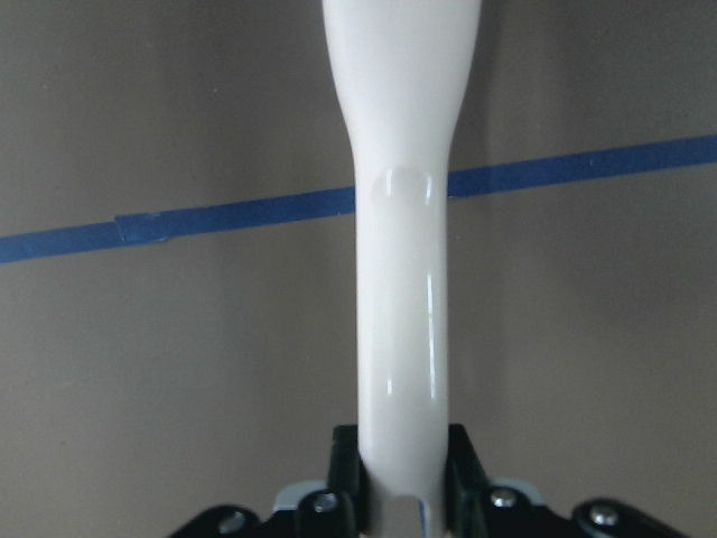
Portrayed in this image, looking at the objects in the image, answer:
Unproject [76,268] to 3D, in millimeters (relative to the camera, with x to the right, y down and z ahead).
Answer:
(-107, -1, 195)

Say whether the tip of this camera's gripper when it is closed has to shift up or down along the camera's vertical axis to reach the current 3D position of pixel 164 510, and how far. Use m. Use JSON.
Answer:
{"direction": "down", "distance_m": 0.049}

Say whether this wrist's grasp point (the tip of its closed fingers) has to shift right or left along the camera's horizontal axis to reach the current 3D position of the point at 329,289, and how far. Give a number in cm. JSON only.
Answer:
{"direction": "left", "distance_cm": 2.4}

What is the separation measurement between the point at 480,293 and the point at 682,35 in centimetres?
11.0

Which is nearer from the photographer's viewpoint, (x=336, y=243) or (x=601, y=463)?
(x=336, y=243)

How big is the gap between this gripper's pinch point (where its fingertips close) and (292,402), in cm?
6.7

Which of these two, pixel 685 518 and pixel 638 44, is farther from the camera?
pixel 685 518

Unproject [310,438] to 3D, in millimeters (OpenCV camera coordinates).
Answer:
(-21, 71, 220)

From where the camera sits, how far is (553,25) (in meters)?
0.17

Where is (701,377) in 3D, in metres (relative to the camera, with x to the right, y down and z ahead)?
(0.141, 0.044, 0.213)

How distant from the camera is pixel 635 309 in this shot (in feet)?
0.67

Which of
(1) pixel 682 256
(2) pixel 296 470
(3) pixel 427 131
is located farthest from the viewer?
(2) pixel 296 470

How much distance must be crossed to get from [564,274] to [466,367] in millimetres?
53

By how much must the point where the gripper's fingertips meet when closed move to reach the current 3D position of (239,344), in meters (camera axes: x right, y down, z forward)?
(-0.060, -0.028, 0.046)

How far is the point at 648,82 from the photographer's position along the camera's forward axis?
0.18 meters

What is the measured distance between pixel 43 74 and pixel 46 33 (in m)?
0.01

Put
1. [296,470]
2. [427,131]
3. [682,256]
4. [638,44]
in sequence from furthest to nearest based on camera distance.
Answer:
1. [296,470]
2. [682,256]
3. [638,44]
4. [427,131]

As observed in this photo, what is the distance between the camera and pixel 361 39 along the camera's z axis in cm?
12.6

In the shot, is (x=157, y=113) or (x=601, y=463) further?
(x=601, y=463)

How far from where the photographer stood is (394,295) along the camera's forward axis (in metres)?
0.13

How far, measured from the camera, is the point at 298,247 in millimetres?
193

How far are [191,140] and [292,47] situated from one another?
0.155ft

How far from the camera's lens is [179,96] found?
176 mm

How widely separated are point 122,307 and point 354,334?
90mm

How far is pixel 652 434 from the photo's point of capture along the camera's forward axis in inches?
8.73

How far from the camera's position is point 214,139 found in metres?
0.18

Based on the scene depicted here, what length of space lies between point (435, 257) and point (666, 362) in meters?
0.14
